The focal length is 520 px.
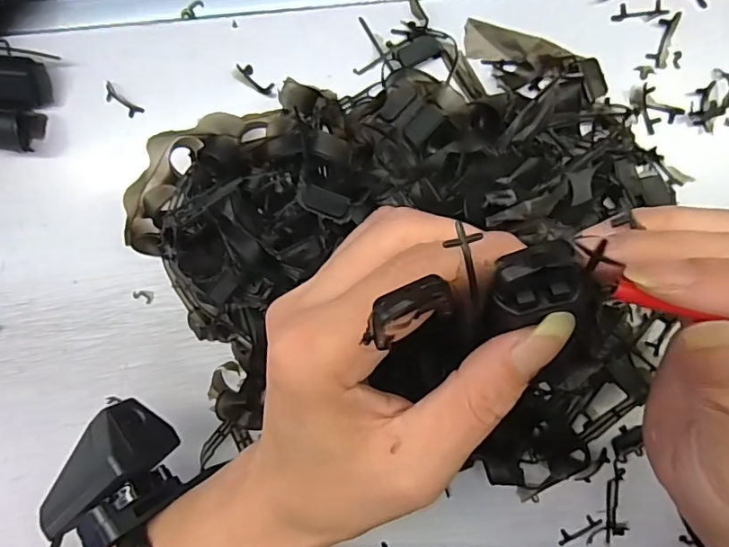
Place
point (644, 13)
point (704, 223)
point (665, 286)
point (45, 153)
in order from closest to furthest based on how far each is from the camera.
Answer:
1. point (665, 286)
2. point (704, 223)
3. point (644, 13)
4. point (45, 153)

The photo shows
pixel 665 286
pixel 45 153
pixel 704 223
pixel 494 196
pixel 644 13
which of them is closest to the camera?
pixel 665 286

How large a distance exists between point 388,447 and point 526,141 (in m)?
0.163

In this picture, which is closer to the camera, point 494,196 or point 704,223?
point 704,223

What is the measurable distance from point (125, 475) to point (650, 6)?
1.036 feet

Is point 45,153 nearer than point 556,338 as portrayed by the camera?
No

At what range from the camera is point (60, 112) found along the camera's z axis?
27.3 cm

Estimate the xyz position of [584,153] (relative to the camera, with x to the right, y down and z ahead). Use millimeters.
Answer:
(102, -56, 246)

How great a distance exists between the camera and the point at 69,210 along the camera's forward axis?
280 mm

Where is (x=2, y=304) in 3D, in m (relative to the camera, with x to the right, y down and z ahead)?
(-0.206, 0.018, 0.287)

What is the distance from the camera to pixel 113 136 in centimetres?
27.4

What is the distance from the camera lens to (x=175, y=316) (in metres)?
0.283

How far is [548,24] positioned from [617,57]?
0.122 feet

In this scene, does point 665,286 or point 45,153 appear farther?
point 45,153

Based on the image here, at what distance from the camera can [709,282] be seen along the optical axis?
0.118 meters

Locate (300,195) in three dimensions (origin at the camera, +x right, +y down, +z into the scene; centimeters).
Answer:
(-2.8, -3.4, 22.8)

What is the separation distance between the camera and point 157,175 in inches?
9.83

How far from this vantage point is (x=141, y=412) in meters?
0.221

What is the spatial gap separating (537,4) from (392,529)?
0.940ft

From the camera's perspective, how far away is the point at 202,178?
0.240m

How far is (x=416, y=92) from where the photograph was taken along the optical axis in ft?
0.771

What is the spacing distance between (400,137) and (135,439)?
6.81 inches

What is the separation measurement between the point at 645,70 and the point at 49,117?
1.007 ft
